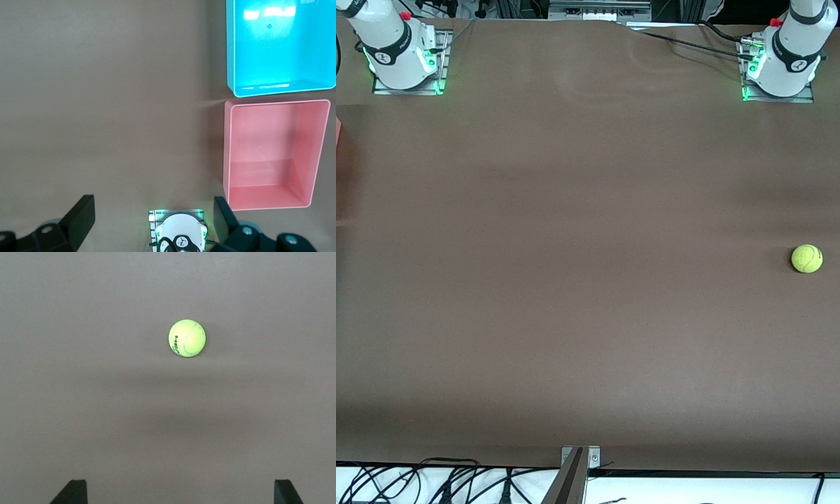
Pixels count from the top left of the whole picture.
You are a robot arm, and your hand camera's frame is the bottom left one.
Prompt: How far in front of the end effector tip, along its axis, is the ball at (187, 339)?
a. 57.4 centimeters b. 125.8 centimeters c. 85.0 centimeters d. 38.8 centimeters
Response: d.

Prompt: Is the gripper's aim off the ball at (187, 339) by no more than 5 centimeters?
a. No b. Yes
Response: a.

